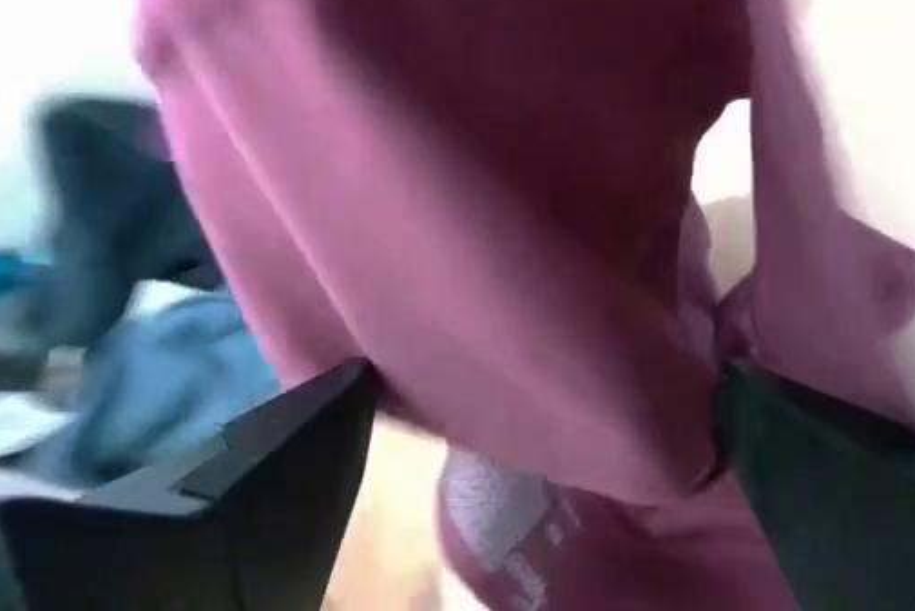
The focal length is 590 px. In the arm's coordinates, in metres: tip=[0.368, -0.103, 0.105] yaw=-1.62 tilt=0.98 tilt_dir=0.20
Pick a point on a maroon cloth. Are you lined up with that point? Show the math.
Maroon cloth: pixel (526, 358)
Spot straight below the gripper: (548, 392)
Offset right in the image: about 0.000 m
Offset up in the image: about 0.001 m
Image right, in the arm's axes = (cos(yaw), sin(yaw)) = (cos(-1.62), sin(-1.62)) = (-0.049, -0.999)
Image up, in the arm's axes = (-sin(yaw), cos(yaw)) = (0.999, -0.049)
Move = offset right * image right + offset up * image up = 0.000 * (-0.049, -0.999) + 0.001 * (0.999, -0.049) = (0.001, 0.000) m
Target = tip + move = (0.368, -0.103) + (0.001, 0.000) = (0.369, -0.103) m
Length of the move = sqrt(0.001^2 + 0.000^2) = 0.001 m
Lined up (within 0.02 m)? 0.001 < 0.02, so yes
